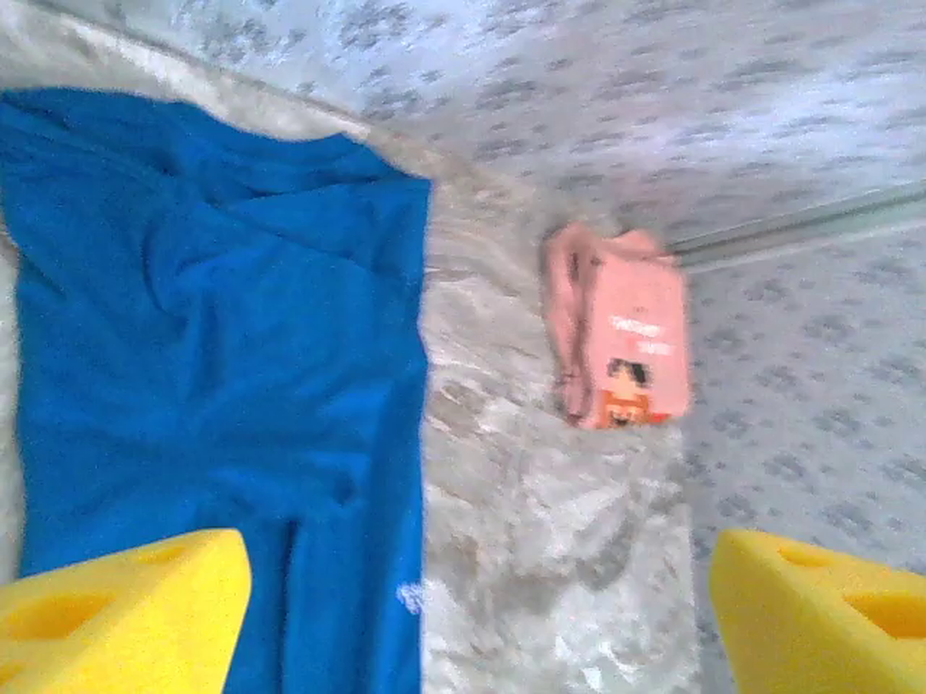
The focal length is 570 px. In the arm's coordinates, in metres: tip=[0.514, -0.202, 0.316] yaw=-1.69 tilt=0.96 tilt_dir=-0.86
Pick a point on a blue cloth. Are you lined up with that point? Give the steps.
Blue cloth: pixel (220, 288)
Spot straight below the gripper: (109, 495)
Gap right in the image ≈ 0.045 m
Gap up in the image ≈ 0.121 m
Image right, in the arm's axes = (cos(yaw), sin(yaw)) = (cos(-1.69), sin(-1.69)) = (-0.119, -0.993)
Image up, in the arm's axes = (-sin(yaw), cos(yaw)) = (0.993, -0.119)
Move = gap right * image right + gap up * image up = 0.045 * (-0.119, -0.993) + 0.121 * (0.993, -0.119) = (0.115, -0.059) m
Target = tip + move = (0.514, -0.202) + (0.115, -0.059) = (0.629, -0.261) m
Distance to move = sqrt(0.115^2 + (-0.059)^2) = 0.129 m
Lined up (within 0.02 m)? 0.129 >= 0.02, so no
